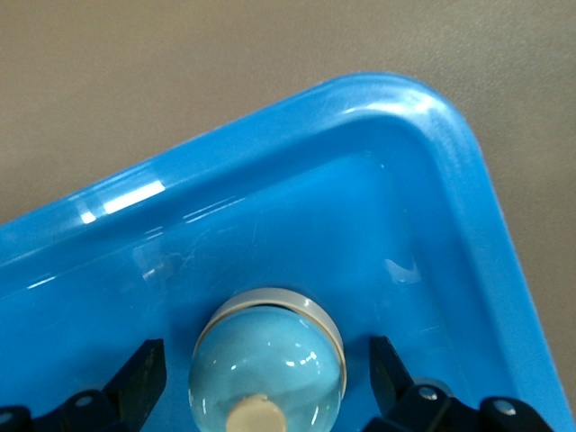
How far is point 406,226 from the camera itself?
0.464ft

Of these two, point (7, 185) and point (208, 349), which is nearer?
point (208, 349)

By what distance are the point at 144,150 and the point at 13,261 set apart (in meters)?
0.063

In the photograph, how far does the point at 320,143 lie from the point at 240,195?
41 millimetres

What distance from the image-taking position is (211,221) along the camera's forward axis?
5.78 inches

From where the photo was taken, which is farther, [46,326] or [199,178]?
[46,326]

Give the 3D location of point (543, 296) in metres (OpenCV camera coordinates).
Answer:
(0.107, 0.033, 0.146)

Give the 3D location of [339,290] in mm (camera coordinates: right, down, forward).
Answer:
(21, 31, 148)

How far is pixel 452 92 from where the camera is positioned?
0.452 ft

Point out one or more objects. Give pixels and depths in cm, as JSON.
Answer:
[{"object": "bell", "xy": [268, 364], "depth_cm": 11.9}]

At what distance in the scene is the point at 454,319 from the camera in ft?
0.457

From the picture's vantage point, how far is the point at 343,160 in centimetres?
13.6

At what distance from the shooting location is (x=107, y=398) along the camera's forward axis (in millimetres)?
109

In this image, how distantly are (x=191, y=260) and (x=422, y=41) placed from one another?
13.0 cm

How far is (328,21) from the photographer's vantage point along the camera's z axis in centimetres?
13.7

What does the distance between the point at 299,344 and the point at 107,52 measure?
0.462ft

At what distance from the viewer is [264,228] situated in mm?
146
